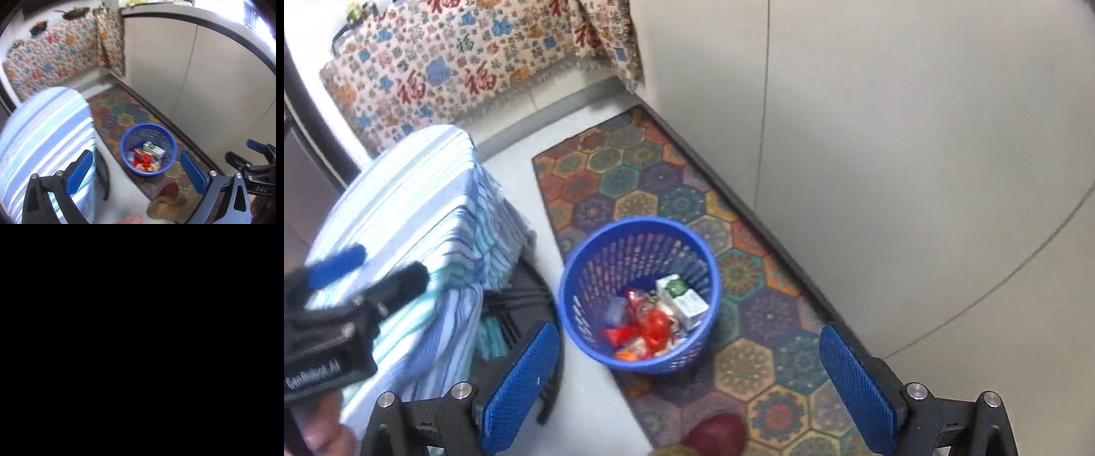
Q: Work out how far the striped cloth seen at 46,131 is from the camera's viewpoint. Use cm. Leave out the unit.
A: 24.2
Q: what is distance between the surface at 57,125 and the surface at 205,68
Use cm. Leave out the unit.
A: 58.1
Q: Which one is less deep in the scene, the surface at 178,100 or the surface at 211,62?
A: surface at 211,62
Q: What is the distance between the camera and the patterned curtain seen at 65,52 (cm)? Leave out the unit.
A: 62.6
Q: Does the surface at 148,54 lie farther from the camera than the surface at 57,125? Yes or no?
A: yes
